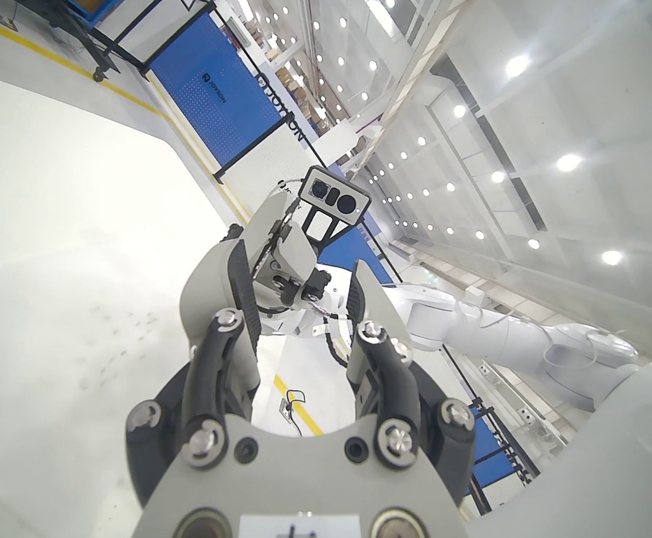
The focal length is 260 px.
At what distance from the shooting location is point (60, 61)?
58.90 inches

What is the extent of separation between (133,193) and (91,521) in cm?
43.1

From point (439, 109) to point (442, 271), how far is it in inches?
146.65

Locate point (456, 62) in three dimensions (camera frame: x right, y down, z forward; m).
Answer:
(1.900, -3.002, 3.746)

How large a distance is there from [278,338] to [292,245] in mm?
521

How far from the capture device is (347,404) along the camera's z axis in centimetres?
298.7

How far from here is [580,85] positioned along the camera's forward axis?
2531mm

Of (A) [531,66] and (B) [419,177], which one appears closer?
(A) [531,66]

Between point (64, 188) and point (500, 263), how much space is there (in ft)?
22.65

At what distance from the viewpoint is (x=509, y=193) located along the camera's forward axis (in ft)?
15.04

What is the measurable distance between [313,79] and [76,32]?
5.83m

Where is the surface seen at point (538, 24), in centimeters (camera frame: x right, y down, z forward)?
(219.9, -251.1, 250.7)

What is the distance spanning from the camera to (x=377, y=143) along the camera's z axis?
665.9cm

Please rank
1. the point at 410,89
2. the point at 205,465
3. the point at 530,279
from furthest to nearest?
the point at 530,279 > the point at 410,89 > the point at 205,465

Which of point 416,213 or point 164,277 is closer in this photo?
point 164,277

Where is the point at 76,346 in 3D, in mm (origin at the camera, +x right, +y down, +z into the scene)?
(-231, 72, 217)

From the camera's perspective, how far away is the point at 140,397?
249 millimetres

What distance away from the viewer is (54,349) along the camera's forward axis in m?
0.20

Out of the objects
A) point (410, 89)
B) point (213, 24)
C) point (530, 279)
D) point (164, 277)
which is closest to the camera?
point (164, 277)

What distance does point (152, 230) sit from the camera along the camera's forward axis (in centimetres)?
40.4

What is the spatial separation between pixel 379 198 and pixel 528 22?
15.471 ft

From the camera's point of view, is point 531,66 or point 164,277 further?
point 531,66

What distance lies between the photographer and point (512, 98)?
3381mm
